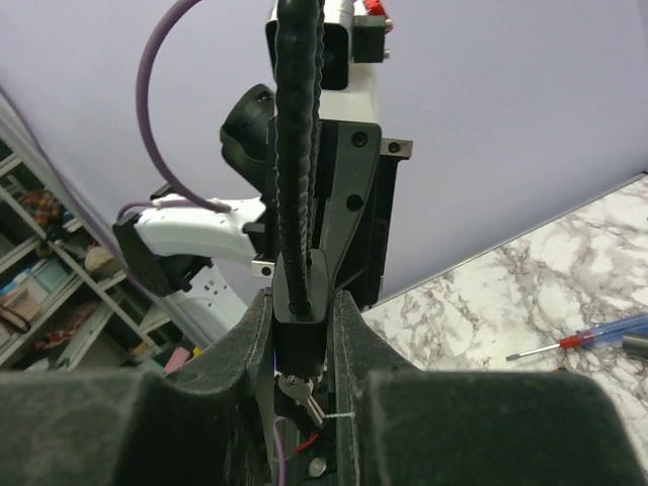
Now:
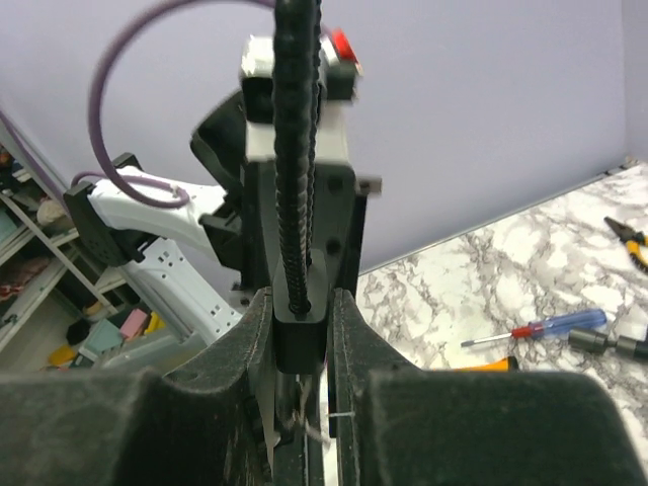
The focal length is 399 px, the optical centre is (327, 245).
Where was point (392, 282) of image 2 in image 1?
[429, 301]
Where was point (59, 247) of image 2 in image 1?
[106, 291]
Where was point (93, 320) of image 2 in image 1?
[139, 360]
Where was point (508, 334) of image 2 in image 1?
[556, 345]
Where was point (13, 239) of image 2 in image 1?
[64, 286]
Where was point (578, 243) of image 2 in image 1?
[622, 246]
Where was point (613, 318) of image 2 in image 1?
out of view
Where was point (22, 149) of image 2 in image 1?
[73, 199]
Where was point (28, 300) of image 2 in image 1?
[79, 343]
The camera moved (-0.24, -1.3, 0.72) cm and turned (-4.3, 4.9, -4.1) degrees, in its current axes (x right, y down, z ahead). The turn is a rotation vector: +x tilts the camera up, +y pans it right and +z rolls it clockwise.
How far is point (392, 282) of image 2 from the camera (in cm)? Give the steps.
Same point in image 1: (429, 301)
Lens distortion: small
Corrected for the turn = (429, 301) rotated by (4.3, -4.9, 4.1) degrees = (390, 276)
Parallax in y = 276 - 282 = -6 px, too small to triangulate
Depth ≈ 78.8 cm
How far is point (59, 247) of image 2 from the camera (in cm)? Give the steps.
Same point in image 1: (106, 291)
Lens distortion: small
Corrected for the turn = (106, 291) rotated by (4.3, -4.9, 4.1) degrees = (58, 245)
Parallax in y = 245 - 247 = -2 px, too small to triangulate
Depth ≈ 238.5 cm
